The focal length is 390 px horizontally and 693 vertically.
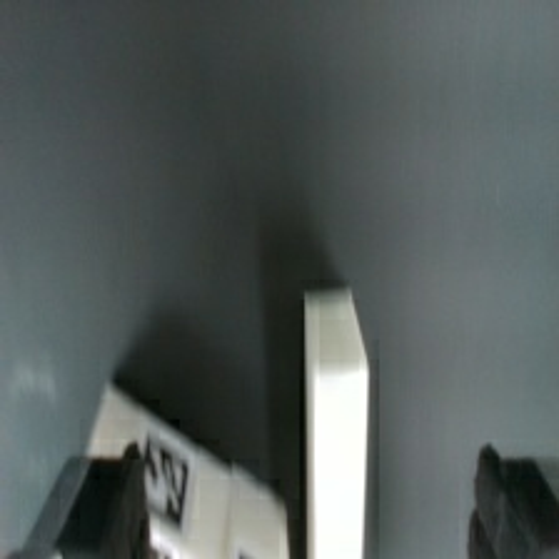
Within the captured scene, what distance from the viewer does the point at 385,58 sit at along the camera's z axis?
0.150m

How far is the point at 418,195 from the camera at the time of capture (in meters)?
0.166

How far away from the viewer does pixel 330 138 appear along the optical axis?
0.157 m

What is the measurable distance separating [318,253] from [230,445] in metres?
0.072

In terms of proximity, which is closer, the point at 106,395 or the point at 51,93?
the point at 51,93

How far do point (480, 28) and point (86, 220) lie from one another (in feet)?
0.522

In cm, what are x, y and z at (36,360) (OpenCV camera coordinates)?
(-11.0, 2.1, 17.6)

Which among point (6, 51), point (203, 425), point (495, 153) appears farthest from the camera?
point (203, 425)

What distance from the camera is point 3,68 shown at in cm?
14.2

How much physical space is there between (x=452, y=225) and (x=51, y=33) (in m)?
0.163

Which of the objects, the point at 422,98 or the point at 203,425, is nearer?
the point at 422,98

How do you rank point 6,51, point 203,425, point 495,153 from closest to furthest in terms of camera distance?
1. point 6,51
2. point 495,153
3. point 203,425

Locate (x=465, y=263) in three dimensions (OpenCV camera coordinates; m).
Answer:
(0.082, -0.003, 0.177)

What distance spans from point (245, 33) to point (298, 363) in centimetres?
8.7

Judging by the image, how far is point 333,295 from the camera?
0.175m

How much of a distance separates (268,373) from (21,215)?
4.28 inches

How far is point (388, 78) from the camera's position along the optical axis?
152mm

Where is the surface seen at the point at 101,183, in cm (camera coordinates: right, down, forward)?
(-7.2, -2.0, 15.6)

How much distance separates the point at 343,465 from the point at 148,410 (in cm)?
9.2

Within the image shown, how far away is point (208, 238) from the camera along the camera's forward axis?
0.165 meters

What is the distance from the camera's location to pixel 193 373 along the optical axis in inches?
7.21

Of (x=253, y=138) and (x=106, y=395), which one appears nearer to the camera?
(x=253, y=138)

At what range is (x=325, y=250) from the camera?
0.560 ft
